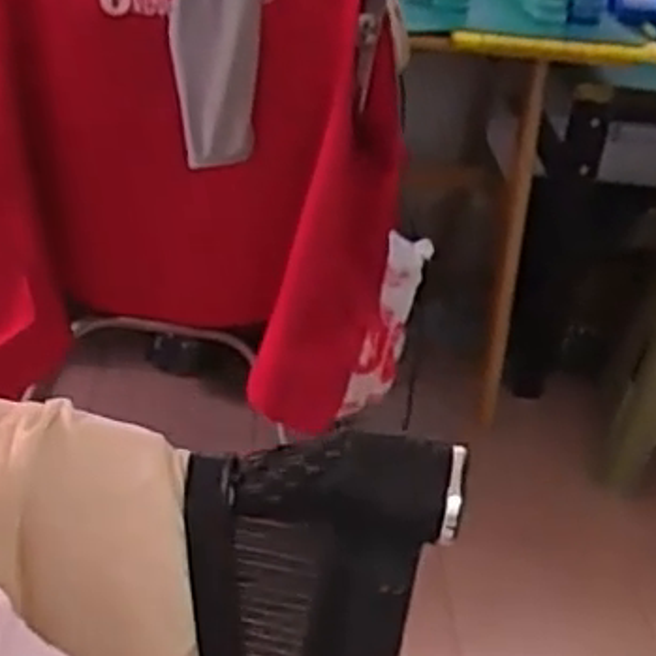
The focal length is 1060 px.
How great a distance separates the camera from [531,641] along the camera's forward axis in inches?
68.18

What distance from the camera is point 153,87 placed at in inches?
48.42

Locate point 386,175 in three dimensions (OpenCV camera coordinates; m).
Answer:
(0.072, -0.190, 1.321)

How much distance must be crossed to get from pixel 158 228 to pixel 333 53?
0.297 metres

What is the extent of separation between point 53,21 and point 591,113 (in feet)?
3.550

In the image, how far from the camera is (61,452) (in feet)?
0.986

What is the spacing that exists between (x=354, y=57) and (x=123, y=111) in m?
0.283

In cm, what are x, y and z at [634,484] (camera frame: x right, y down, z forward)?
(51.5, 26.2, 184.9)

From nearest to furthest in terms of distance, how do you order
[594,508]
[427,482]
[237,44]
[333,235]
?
[427,482]
[237,44]
[333,235]
[594,508]

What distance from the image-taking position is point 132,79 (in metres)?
1.224

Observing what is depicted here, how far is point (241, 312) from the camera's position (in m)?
1.315

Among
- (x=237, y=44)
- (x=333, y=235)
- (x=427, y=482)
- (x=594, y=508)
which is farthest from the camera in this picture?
(x=594, y=508)

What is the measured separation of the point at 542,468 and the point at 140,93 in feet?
3.398

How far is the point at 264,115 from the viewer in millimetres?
1265

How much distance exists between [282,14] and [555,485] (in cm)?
101.9

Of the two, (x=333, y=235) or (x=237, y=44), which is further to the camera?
(x=333, y=235)

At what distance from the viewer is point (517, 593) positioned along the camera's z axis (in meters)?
1.774

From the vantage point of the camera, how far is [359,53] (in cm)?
126.7

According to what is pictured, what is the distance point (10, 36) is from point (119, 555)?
1.030 meters

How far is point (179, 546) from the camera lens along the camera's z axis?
304 millimetres

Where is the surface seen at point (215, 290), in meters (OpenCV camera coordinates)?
(-0.138, -0.046, 1.295)

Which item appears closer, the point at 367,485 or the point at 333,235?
the point at 367,485

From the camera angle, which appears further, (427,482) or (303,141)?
(303,141)
